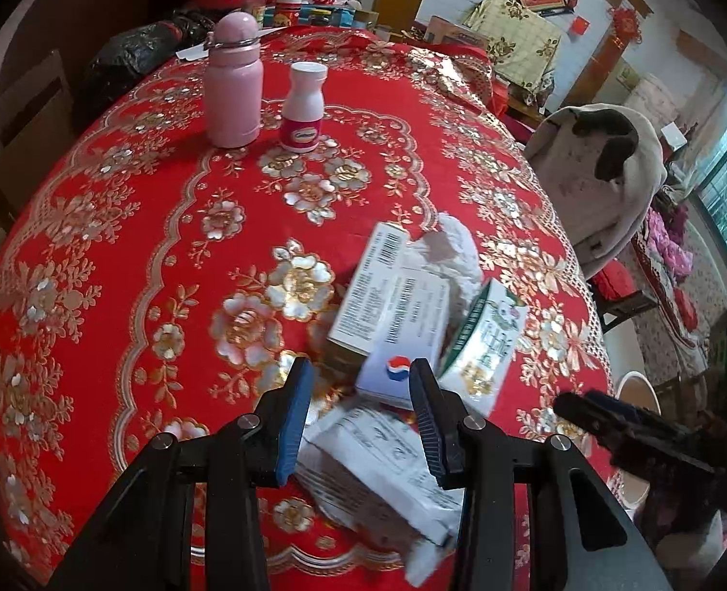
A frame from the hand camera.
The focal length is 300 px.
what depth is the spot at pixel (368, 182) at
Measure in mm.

323 mm

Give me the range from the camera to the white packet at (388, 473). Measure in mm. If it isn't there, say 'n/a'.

146 mm

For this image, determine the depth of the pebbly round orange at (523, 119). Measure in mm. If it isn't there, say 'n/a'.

n/a

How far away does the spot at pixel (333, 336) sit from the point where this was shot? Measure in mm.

170 mm

